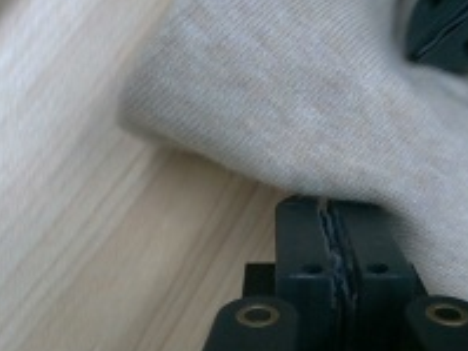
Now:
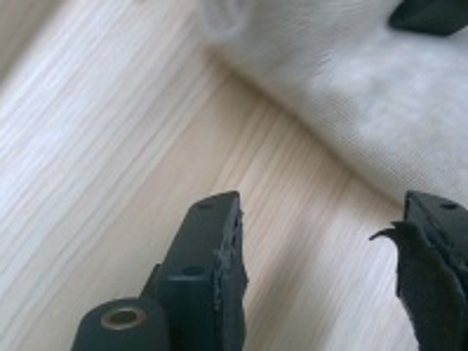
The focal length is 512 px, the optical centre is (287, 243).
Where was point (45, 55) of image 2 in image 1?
[8, 46]
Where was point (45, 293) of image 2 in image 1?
[9, 344]
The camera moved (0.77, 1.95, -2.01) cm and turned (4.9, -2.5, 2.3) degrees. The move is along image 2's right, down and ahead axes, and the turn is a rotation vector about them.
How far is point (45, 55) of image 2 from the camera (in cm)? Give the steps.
Same point in image 1: (8, 46)
Lens distortion: small
With the camera's turn undone = (8, 46) rotated by (-4.9, 2.5, -2.3) degrees = (37, 109)
Shift in y = 109 - 55 = 54 px
Pixels from centre = 109 - 243 = -134 px
Depth = (focal length * move down - pixels from centre * move ahead) / shift = (512 * 1.95 - (-134) * (-2.01)) / 54 = (998.4 - 269.34) / 54 = 729.06 / 54 = 13.5 cm
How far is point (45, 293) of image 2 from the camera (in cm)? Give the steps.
Same point in image 1: (9, 344)
Lens distortion: small
With the camera's turn undone = (9, 344) rotated by (-4.9, 2.5, -2.3) degrees = (37, 398)
Shift in y = 398 - 293 = 105 px
Pixels from centre = 398 - 243 = 155 px
Depth = (focal length * move down - pixels from centre * move ahead) / shift = (512 * 1.95 - 155 * (-2.01)) / 105 = (998.4 - (-311.55)) / 105 = 1309.95 / 105 = 12.5 cm
